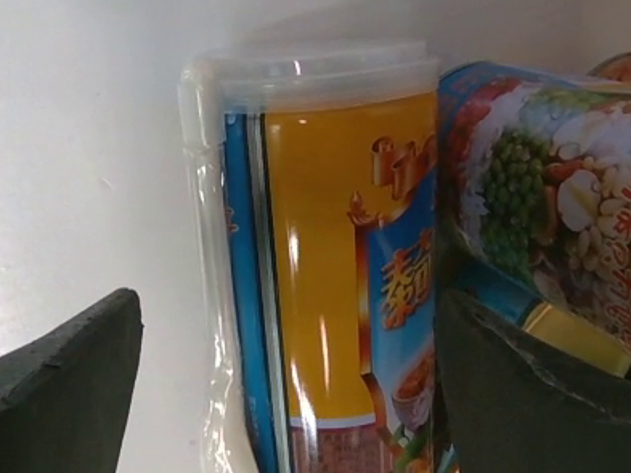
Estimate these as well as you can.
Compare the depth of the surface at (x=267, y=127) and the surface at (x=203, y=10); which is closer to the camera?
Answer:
surface at (x=267, y=127)
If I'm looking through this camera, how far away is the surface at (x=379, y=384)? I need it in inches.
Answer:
6.6
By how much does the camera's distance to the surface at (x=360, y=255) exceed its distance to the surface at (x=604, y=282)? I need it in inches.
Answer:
0.8
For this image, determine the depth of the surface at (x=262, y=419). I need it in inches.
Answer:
6.8
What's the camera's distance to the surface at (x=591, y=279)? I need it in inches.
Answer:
5.4
